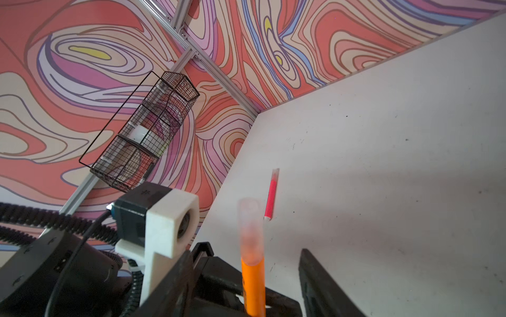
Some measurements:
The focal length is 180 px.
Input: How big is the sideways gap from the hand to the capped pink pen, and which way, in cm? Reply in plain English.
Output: The lateral offset of the capped pink pen from the gripper fingertips is 7.6cm right.
